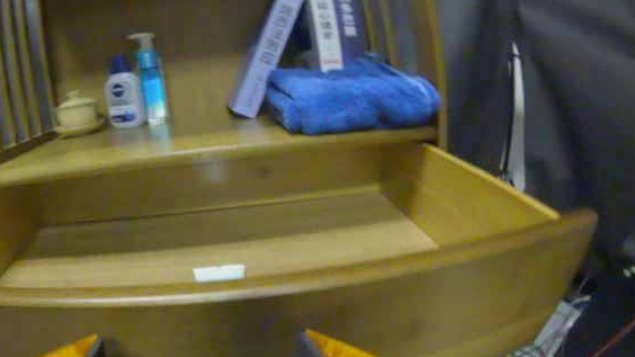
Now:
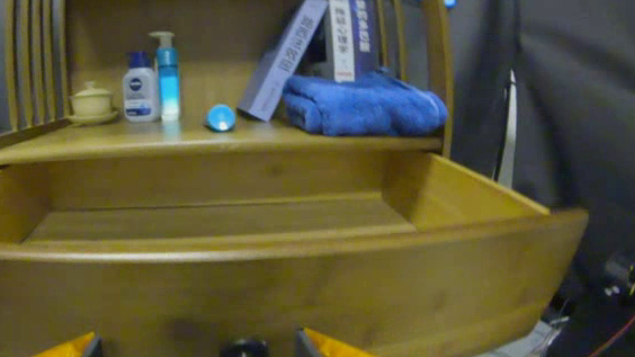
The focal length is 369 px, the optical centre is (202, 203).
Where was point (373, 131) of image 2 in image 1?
[358, 126]
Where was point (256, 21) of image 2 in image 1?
[237, 13]
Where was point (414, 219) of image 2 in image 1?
[413, 214]
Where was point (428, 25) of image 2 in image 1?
[412, 4]
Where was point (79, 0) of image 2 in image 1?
[55, 8]
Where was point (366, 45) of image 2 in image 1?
[351, 29]
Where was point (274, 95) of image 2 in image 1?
[258, 90]
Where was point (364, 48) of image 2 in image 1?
[349, 33]
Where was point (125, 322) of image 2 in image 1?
out of view
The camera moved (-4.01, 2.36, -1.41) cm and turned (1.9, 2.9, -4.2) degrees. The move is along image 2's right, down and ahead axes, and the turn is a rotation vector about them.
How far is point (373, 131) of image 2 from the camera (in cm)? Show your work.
Match in image 1: (358, 126)
Lens distortion: too large to triangulate
Estimated depth ≈ 36.1 cm
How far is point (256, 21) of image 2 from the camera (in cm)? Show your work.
Match in image 1: (237, 13)
Lens distortion: too large to triangulate
Estimated depth ≈ 63.0 cm
